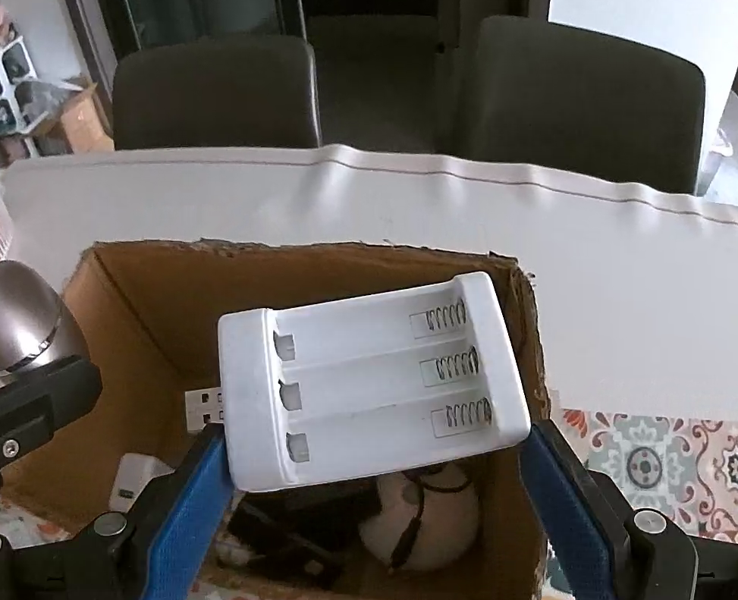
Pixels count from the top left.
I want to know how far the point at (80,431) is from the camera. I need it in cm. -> 21.8 centimetres.
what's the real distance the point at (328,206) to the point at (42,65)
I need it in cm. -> 175.3 centimetres.
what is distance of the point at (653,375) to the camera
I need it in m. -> 0.320 metres.
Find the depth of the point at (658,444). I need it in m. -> 0.284 metres.
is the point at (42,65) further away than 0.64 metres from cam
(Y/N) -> Y.
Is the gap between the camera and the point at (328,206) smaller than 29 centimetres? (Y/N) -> N.
